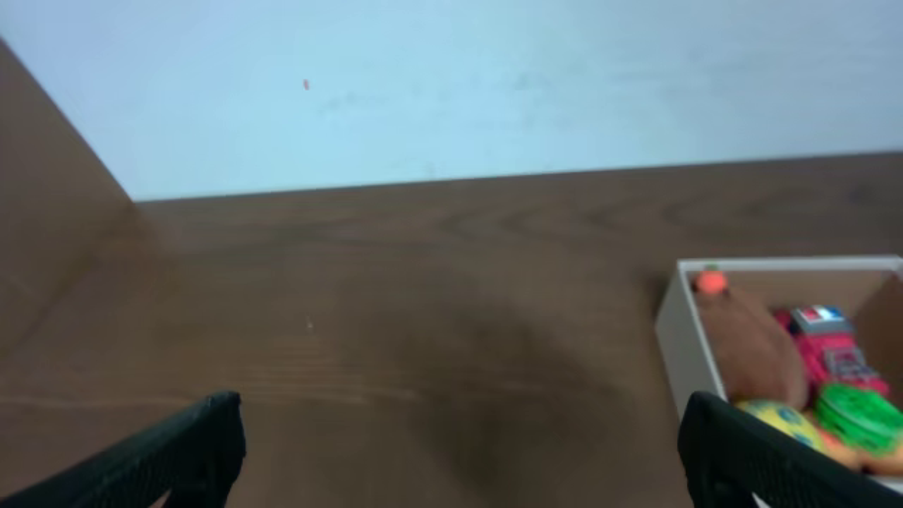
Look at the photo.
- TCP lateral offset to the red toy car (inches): right: 12.1
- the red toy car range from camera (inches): 15.1
